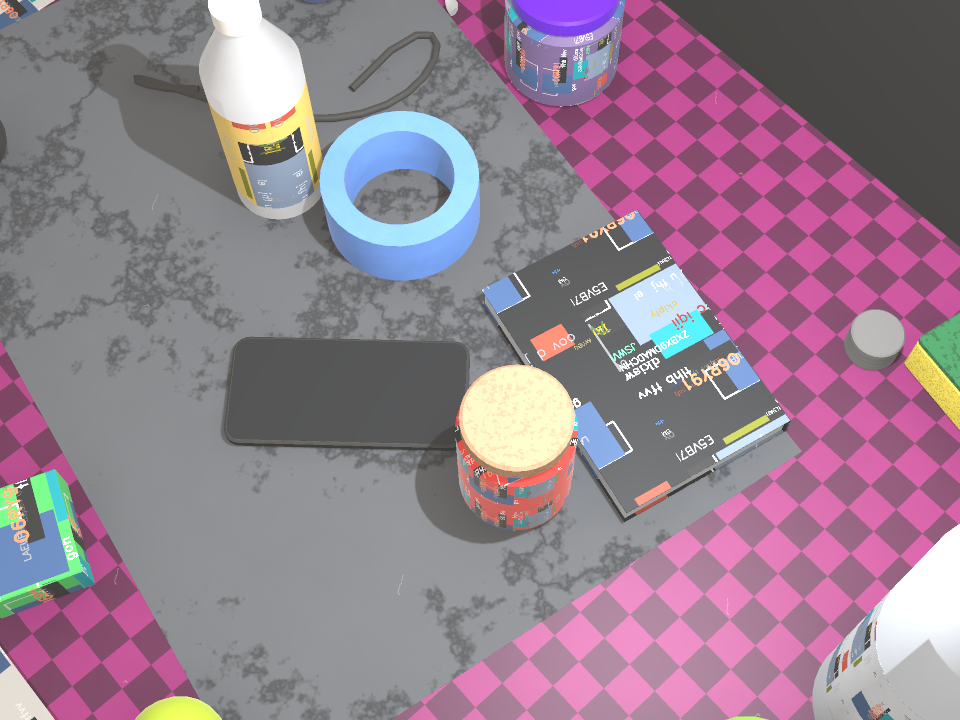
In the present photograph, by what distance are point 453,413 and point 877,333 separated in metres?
0.287

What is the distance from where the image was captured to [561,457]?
2.596 ft

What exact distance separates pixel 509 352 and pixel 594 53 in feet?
0.727

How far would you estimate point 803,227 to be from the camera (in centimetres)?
96.6

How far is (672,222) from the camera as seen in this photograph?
3.179 ft

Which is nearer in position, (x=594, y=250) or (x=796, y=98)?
(x=594, y=250)

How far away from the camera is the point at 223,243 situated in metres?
0.966

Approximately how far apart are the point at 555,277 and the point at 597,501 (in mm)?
158

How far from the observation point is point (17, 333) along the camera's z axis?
93.8 centimetres

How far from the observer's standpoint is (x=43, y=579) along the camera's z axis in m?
0.833

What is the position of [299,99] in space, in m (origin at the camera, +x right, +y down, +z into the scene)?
(-0.116, -0.168, 0.876)

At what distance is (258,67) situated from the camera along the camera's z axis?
0.836 meters

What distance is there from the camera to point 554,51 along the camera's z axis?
37.33 inches

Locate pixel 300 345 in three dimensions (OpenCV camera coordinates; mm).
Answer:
(-122, -10, 922)

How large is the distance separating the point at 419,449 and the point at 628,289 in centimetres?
18.0

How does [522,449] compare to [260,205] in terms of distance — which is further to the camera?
[260,205]
